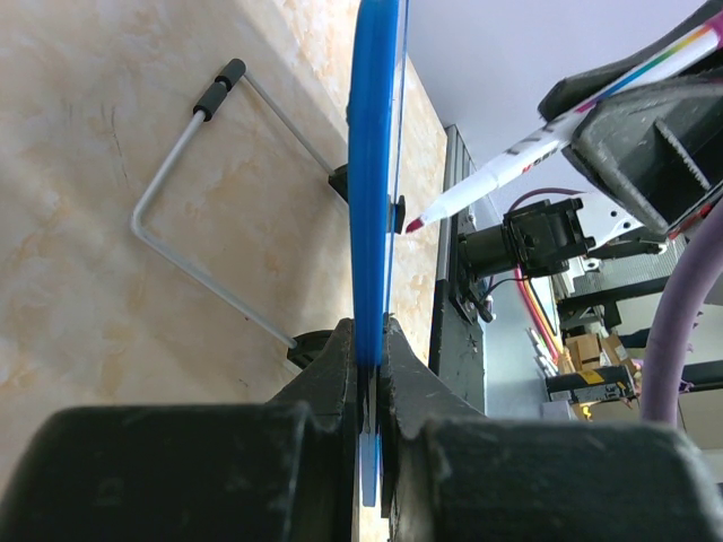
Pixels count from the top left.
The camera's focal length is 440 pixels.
Which object, the point at 606,115 or the point at 515,105, has more distance to the camera?
The point at 515,105 lies farther out.

Distance of the point at 97,498 from the lens?
Its depth is about 3.1 centimeters.

What's the distance from my viewpoint to the point at 121,171?
18.8 centimeters from the camera.

Please report the distance between the lens and the point at 616,457.
Roughly 3.2 centimeters from the viewpoint.

what is distance of the point at 311,182 to the camera
Roughly 32.2 centimeters.

Let me know the depth of the point at 203,51.
Depth: 25.5 centimeters.

